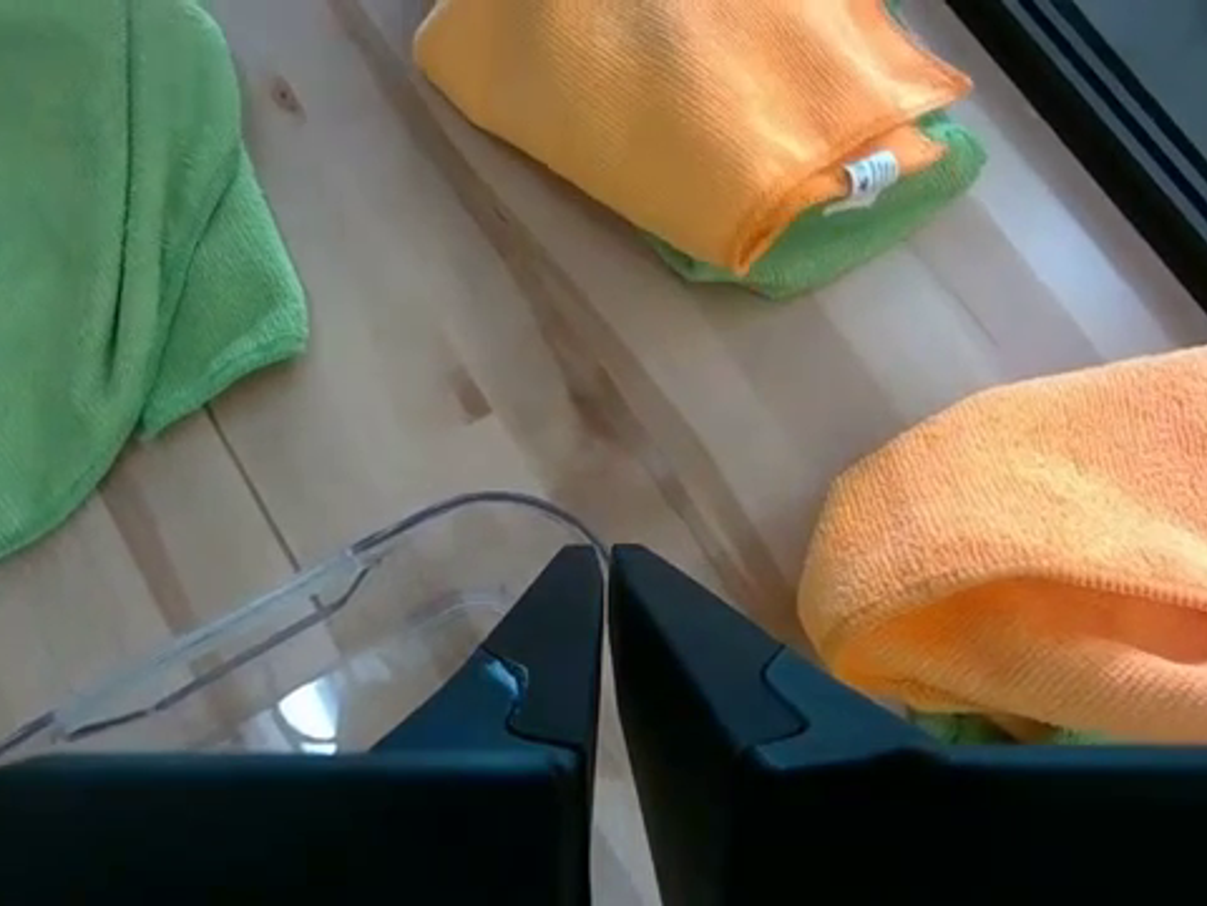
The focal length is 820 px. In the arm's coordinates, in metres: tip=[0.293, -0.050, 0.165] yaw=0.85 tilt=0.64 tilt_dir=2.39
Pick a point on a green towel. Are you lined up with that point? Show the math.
Green towel: pixel (49, 252)
Spot straight below the gripper: (563, 649)
Error right in the picture ≈ -0.177 m
Error up in the picture ≈ 0.130 m
Picture right, in the arm's axes = (cos(yaw), sin(yaw)) = (cos(0.85), sin(0.85)) = (0.660, 0.751)
Picture up, in the arm's axes = (-sin(yaw), cos(yaw)) = (-0.751, 0.660)
Move = error right · picture right + error up · picture up = -0.177 · (0.660, 0.751) + 0.130 · (-0.751, 0.660) = (-0.214, -0.047) m
New position = tip + move = (0.293, -0.050) + (-0.214, -0.047) = (0.079, -0.097) m
Length of the move = √((-0.214)² + (-0.047)²) = 0.219 m
Lined up (within 0.02 m)? 0.219 ≥ 0.02, so no
